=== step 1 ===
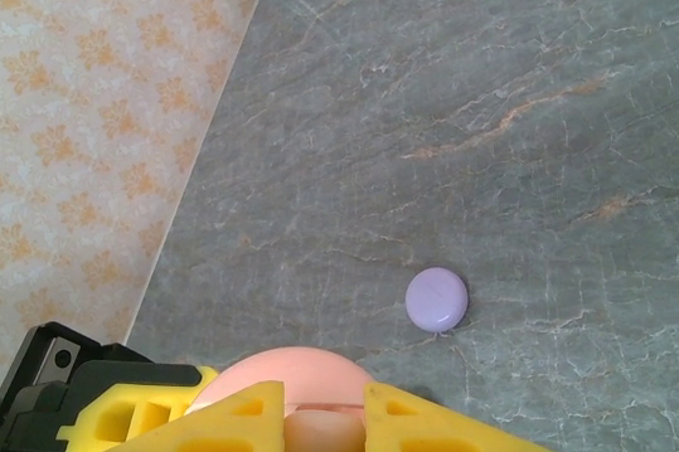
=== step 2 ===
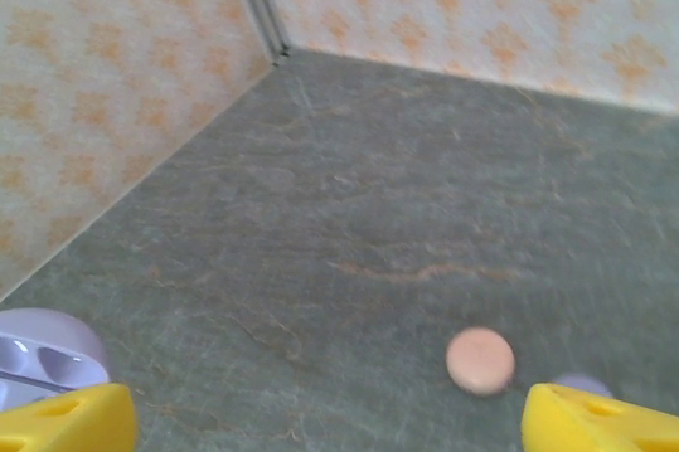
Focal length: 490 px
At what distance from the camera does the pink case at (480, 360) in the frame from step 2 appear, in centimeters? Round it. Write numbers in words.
thirty-six centimetres
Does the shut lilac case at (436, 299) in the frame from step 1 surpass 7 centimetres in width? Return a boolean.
false
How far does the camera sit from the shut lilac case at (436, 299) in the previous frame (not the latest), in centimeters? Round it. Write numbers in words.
thirty-seven centimetres
